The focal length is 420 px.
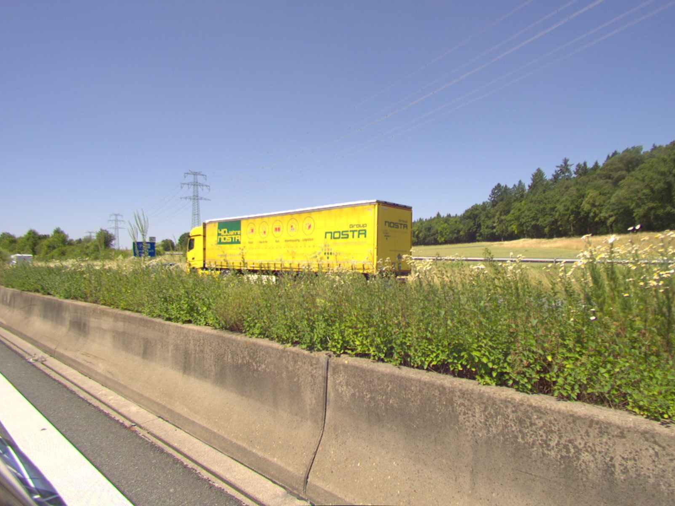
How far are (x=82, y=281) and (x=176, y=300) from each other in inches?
161

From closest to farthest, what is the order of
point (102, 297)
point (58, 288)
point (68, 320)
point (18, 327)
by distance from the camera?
point (102, 297) < point (68, 320) < point (58, 288) < point (18, 327)

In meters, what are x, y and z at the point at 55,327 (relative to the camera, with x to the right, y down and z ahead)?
(-4.71, 1.21, 7.21)

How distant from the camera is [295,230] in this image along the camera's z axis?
67.0 ft

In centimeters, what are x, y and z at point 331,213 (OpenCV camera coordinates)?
(-24, -174, 1873)

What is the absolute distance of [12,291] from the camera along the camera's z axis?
33.4 feet

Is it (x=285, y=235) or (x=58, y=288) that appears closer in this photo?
(x=58, y=288)

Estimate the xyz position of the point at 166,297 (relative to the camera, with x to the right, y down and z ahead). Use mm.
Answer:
(-1856, 464, 4663)

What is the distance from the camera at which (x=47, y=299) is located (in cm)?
785

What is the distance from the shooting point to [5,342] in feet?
27.5

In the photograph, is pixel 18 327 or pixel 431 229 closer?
pixel 18 327

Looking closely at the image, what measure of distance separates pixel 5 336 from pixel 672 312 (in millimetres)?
10947

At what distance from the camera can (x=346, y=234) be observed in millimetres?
18109

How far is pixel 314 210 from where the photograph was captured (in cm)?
1948

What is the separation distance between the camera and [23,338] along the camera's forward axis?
8.32 m

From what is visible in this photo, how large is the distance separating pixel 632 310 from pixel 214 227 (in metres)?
25.1

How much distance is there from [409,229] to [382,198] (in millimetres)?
1770

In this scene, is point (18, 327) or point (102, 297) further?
point (18, 327)

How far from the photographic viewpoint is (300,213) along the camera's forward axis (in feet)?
66.2

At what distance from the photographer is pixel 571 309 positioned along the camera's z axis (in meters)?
2.97

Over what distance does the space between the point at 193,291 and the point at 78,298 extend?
3971 millimetres

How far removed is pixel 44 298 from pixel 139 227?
89.3 inches

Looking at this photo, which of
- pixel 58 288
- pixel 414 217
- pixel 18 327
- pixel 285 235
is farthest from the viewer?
pixel 285 235
